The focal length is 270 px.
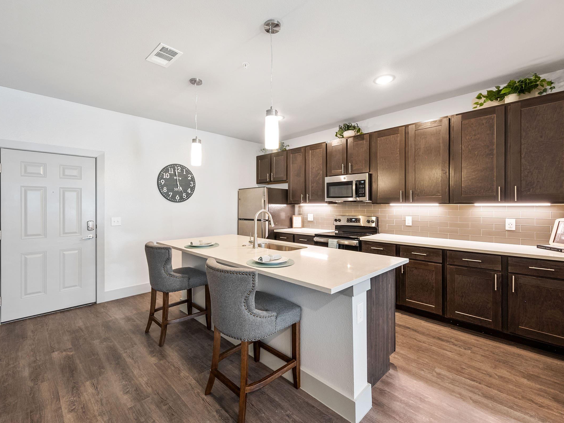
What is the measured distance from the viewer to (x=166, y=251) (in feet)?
7.79

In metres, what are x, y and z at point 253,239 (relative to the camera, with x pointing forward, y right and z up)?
(2.65, -0.28, -0.28)

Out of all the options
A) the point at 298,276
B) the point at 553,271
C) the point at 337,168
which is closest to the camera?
the point at 298,276

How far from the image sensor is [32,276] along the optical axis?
305 centimetres

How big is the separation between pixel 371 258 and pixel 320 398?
1.00m

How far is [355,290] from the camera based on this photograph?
154 cm

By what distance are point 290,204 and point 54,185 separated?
3472mm

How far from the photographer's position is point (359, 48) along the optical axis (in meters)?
2.23

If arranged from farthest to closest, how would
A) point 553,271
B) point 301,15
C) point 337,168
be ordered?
point 337,168, point 553,271, point 301,15

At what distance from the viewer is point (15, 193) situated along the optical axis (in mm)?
2953

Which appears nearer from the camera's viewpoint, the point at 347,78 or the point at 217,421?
the point at 217,421

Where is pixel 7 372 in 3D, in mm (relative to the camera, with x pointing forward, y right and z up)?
(2034, -2138, -1254)

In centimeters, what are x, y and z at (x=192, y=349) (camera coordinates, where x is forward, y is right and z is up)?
(238, -81, -124)

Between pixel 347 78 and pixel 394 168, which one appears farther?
pixel 394 168

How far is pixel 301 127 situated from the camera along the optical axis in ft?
14.8

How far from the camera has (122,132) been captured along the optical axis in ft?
12.1

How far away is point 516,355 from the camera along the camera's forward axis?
7.61 ft

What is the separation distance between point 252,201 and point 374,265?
3252 mm

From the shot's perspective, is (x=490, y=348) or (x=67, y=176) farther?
(x=67, y=176)

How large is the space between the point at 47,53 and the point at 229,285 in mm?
2545

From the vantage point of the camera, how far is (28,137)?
3.01 metres

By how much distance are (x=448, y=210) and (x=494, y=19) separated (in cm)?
203

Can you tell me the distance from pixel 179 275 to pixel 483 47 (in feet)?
10.7
